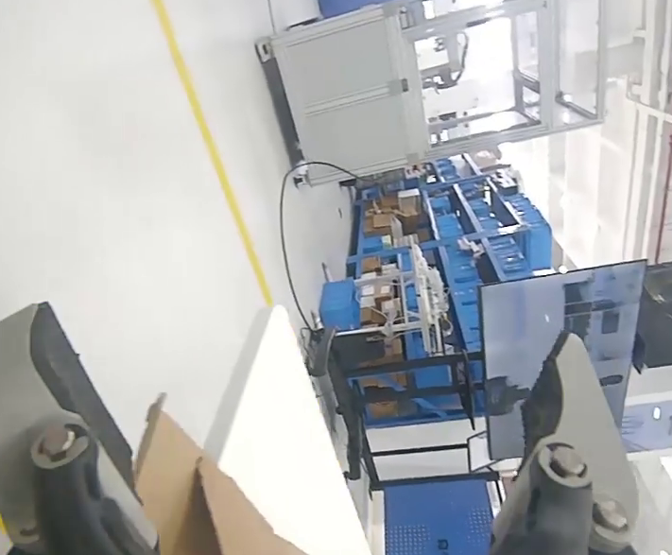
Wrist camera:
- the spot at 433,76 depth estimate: 368 centimeters
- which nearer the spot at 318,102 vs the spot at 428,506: the spot at 318,102
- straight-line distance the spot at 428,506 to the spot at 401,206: 371 centimeters
